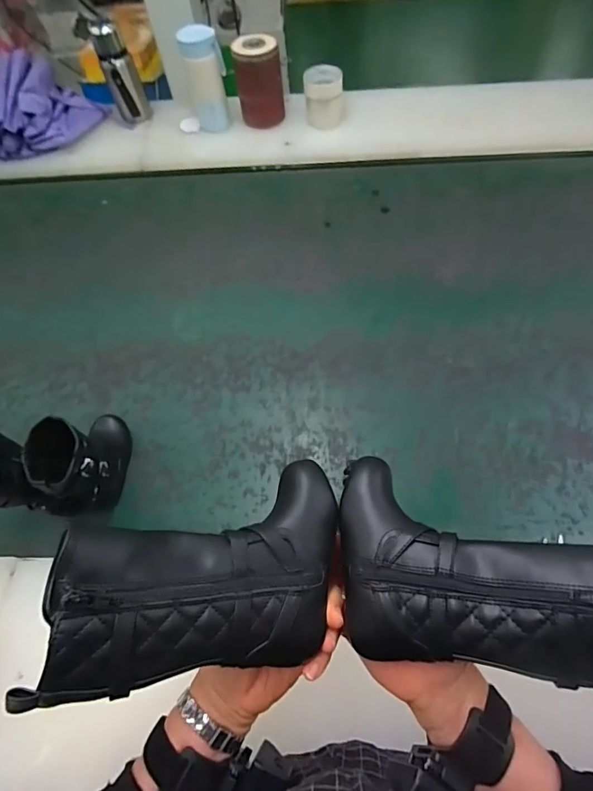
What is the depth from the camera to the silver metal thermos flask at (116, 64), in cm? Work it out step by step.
Edges: (98, 20), (140, 123)
Physical size across the line of sight ~ 24.9 cm
Apparent size = sqrt((140 - 98)**2 + (123 - 20)**2) = 111 px
Focal length ~ 440 px
Distance from the camera = focal length * physical size / apparent size = 440 * 24.9 / 111 = 98.7 cm
